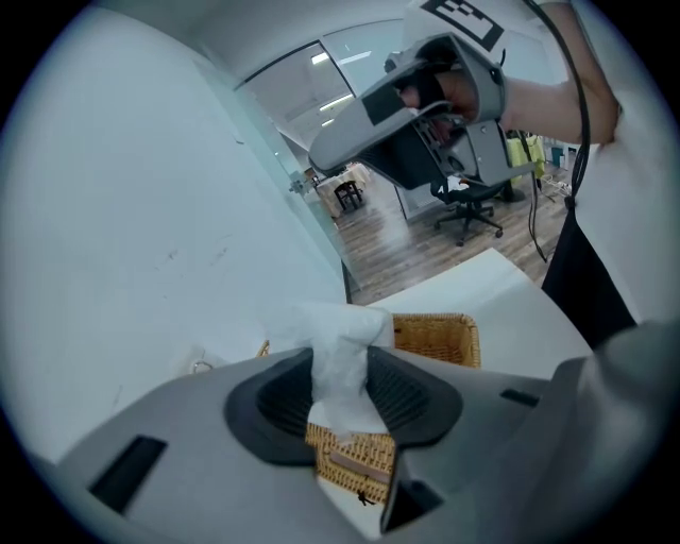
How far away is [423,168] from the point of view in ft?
0.416

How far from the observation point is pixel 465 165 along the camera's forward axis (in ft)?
0.302

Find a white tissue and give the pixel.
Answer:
(332, 325)

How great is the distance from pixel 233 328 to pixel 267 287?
19.3 cm

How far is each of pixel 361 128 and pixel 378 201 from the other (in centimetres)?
274.0

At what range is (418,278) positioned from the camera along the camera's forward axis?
1153mm

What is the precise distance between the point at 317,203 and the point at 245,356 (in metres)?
1.142

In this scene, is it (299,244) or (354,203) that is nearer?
(299,244)

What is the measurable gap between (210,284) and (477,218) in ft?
5.717

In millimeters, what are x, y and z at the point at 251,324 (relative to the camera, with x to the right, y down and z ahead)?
(-227, 140, 367)

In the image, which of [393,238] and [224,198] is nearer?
[224,198]

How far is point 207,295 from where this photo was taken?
0.286 meters

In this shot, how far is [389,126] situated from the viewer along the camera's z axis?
0.077 meters

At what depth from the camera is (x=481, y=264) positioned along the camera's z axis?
240 mm

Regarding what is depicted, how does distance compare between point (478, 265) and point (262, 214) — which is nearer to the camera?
point (478, 265)

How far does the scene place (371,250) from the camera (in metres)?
1.699

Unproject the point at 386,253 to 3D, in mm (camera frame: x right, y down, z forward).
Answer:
(461, -165, 1550)

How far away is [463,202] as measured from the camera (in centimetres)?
95.7
